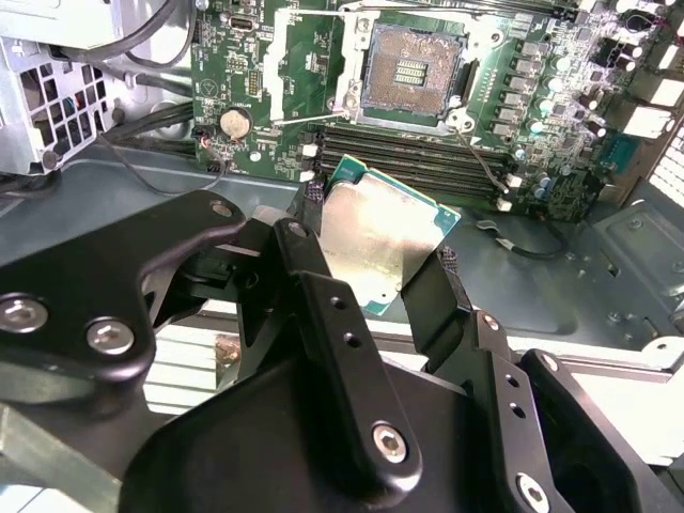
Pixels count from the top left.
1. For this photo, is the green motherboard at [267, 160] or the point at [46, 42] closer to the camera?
the point at [46, 42]
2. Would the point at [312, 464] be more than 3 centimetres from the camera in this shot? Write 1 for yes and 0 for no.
1
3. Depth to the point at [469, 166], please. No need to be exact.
31 centimetres
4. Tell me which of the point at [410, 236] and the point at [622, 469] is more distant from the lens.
the point at [410, 236]
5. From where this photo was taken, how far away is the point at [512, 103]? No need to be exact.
28 centimetres
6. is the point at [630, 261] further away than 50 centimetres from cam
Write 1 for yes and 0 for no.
0
